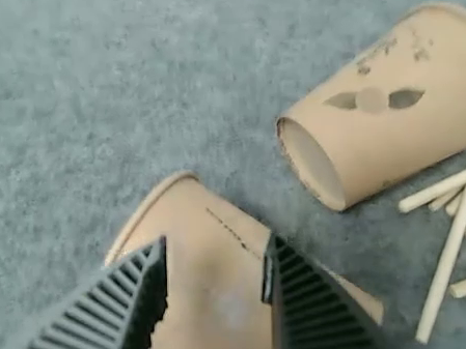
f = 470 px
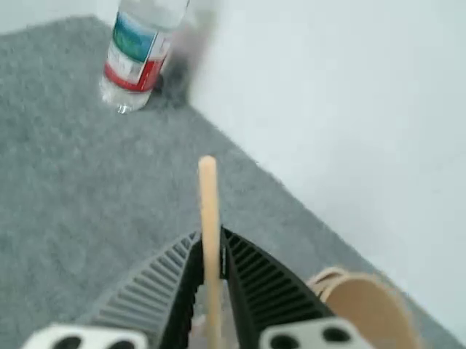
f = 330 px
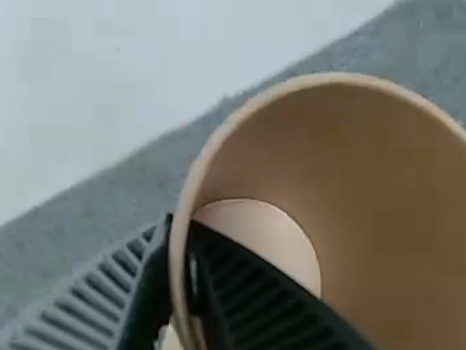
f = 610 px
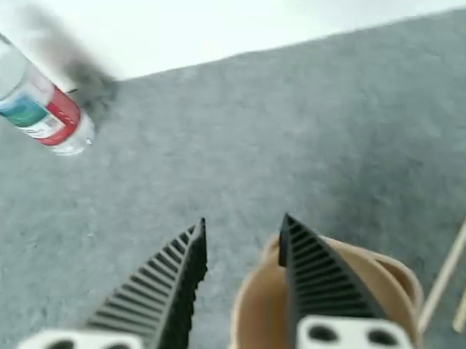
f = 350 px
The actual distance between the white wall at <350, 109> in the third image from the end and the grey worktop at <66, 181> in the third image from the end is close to 0.30 m.
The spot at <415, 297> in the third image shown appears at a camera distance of 0.17 m.
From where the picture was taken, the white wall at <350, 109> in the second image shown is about 0.36 m away.
